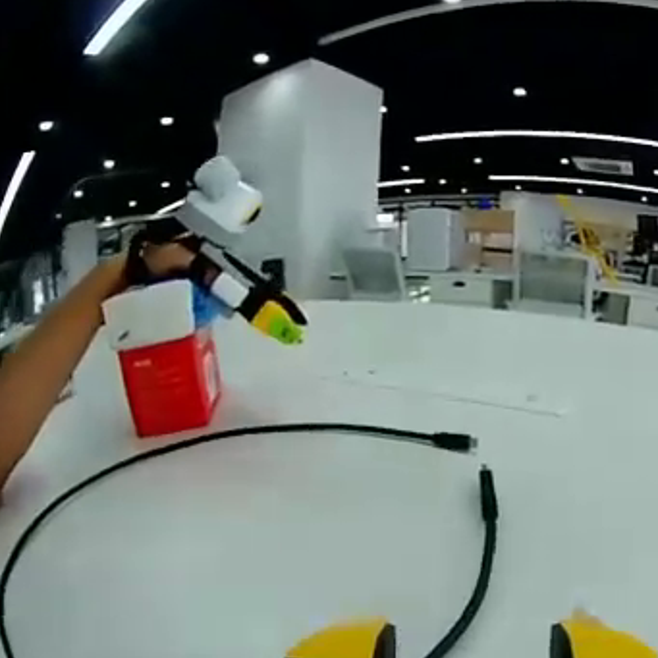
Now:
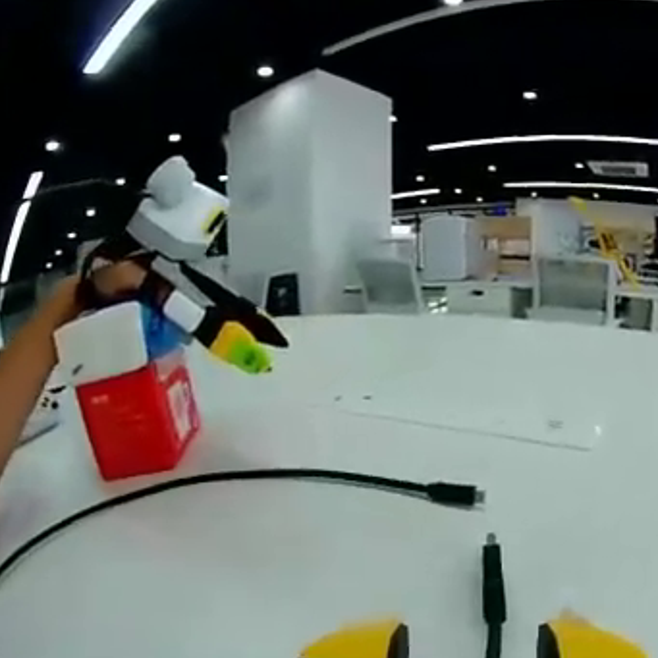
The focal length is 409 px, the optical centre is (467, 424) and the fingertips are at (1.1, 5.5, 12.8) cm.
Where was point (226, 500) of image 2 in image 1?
[254, 452]
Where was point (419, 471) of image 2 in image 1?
[423, 427]
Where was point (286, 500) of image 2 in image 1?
[307, 452]
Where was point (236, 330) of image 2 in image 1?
[274, 308]
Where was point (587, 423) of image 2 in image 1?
[567, 400]
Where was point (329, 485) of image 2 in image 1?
[347, 435]
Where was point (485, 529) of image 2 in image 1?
[479, 464]
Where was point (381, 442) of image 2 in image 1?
[388, 406]
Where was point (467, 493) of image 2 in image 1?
[464, 440]
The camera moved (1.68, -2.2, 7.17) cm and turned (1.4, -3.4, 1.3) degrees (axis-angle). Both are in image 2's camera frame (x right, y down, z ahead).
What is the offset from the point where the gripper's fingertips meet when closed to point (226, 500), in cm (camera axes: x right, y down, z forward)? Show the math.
Same point in image 1: (254, 452)
Lens distortion: too large to triangulate
Depth ≈ 24.6 cm
Right of the camera ≈ -16.8 cm
Down from the camera ≈ 5.3 cm
Offset = (right, down, depth) − fingertips = (-16.8, 5.3, 24.6) − (1.1, 5.5, 12.8) = (-17.9, -0.2, 11.8) cm
Between the fingers? no
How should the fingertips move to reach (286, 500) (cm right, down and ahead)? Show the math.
Same point in image 1: (307, 452)
Lens distortion: too large to triangulate
Depth ≈ 25.0 cm
Right of the camera ≈ -12.1 cm
Down from the camera ≈ 5.1 cm
Offset = (right, down, depth) − fingertips = (-12.1, 5.1, 25.0) − (1.1, 5.5, 12.8) = (-13.2, -0.4, 12.2) cm
Between the fingers? no
